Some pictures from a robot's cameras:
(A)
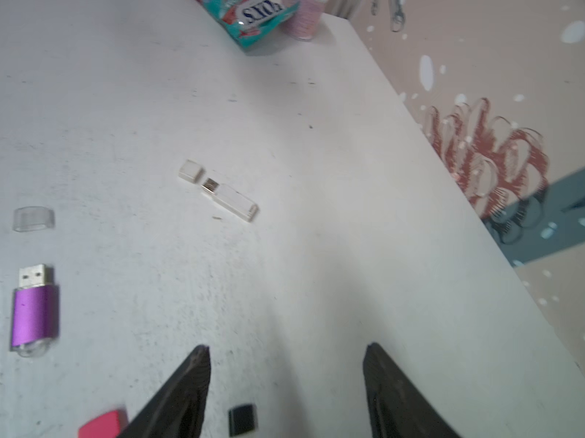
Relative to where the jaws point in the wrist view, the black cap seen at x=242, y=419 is 4.1 in down.
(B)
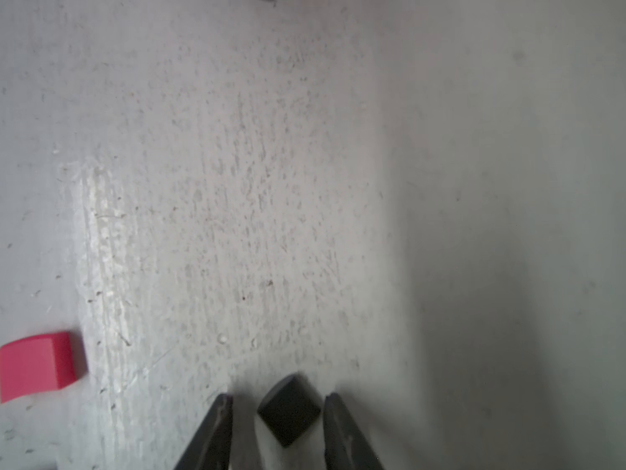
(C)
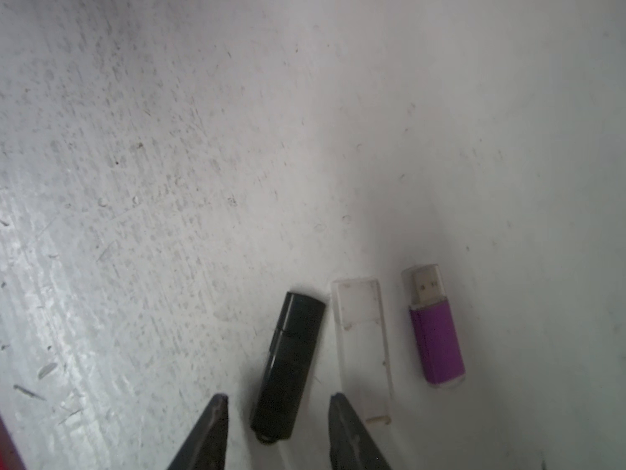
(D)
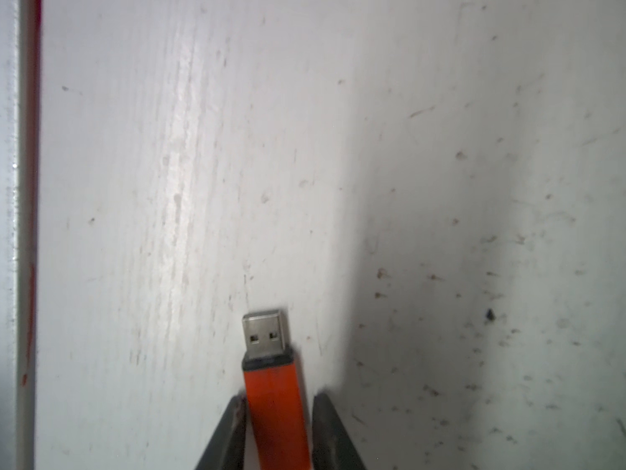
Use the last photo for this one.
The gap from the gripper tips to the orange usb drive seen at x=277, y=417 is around 0.2 in.
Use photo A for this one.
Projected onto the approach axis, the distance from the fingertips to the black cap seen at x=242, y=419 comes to 1.2 in.
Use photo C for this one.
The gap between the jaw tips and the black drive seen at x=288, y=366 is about 0.6 in.
